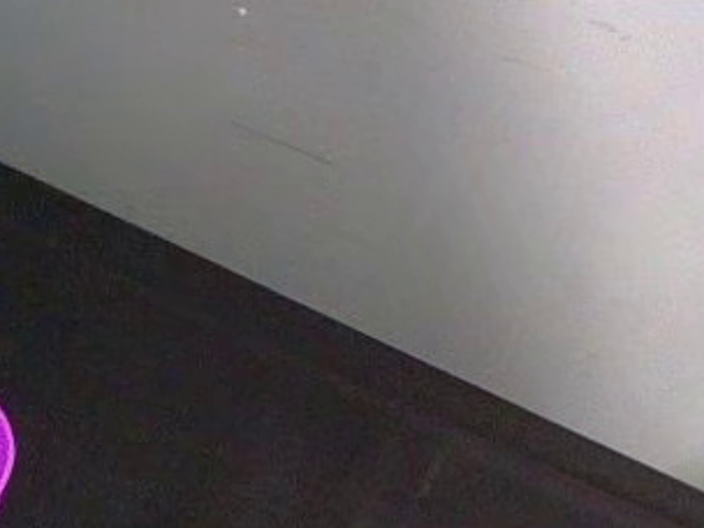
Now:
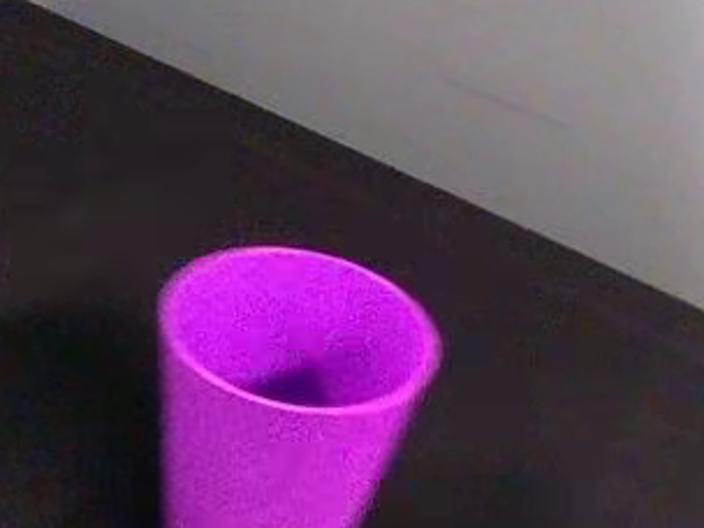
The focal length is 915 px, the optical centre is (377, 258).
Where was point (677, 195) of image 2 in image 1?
[442, 233]
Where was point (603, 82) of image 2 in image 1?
[366, 119]
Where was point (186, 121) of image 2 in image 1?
out of view
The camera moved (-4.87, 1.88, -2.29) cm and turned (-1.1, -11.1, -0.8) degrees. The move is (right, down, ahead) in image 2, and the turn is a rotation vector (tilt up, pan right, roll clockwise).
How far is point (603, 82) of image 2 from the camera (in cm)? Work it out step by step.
Same point in image 1: (366, 119)
Lens distortion: small
Without the rotation = (366, 119) rotated by (1.1, 11.1, 0.8) degrees = (547, 100)
Disparity in x = 547 - 603 = -56 px
Pixels from centre = 547 - 377 = 170 px
Depth = (focal length × move right - pixels from centre × move ahead) / disparity = (915 × (-4.87) - 170 × (-2.29)) / (-56) = (-4456.05 - (-389.3)) / (-56) = -4066.75 / (-56) = 72.6 cm
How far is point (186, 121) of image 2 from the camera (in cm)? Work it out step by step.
Same point in image 1: out of view, so can't triangulate
Depth by eye ≈ 48.0 cm
